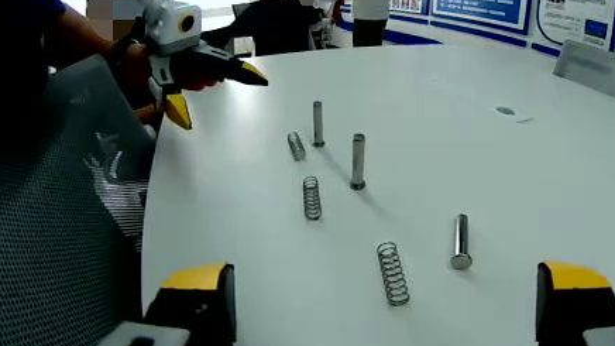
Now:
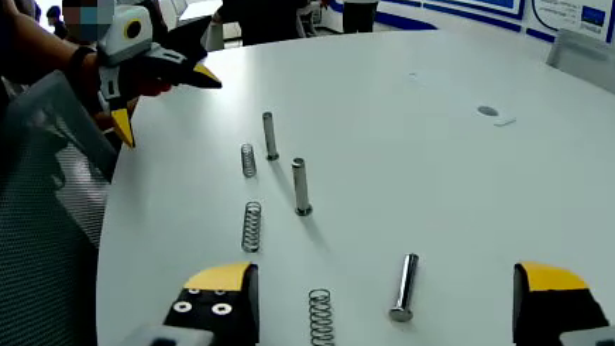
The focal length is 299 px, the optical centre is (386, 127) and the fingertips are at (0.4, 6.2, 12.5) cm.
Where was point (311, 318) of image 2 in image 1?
[382, 267]
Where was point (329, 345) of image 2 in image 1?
[403, 289]
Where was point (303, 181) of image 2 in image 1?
[362, 156]
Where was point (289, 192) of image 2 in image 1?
[342, 170]
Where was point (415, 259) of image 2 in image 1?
[465, 219]
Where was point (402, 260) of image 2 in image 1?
[453, 221]
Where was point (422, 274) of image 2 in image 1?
[473, 231]
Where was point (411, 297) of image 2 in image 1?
[467, 248]
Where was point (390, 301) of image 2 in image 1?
[447, 255]
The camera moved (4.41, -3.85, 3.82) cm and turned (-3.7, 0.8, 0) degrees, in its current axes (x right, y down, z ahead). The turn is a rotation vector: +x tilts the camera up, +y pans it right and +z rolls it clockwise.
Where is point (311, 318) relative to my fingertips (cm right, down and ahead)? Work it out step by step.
Same point in image 1: (382, 267)
Lens distortion: too large to triangulate
Estimated depth ≈ 17.2 cm
Right of the camera ≈ -5.2 cm
Down from the camera ≈ 13.3 cm
Offset = (right, down, depth) - fingertips = (-5.2, 13.3, 17.2) - (0.4, 6.2, 12.5) = (-5.6, 7.1, 4.7) cm
Between the fingers? no
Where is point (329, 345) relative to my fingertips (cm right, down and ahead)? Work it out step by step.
Same point in image 1: (403, 289)
Lens distortion: too large to triangulate
Estimated depth ≈ 15.6 cm
Right of the camera ≈ -3.8 cm
Down from the camera ≈ 14.4 cm
Offset = (right, down, depth) - fingertips = (-3.8, 14.4, 15.6) - (0.4, 6.2, 12.5) = (-4.2, 8.2, 3.1) cm
Between the fingers? no
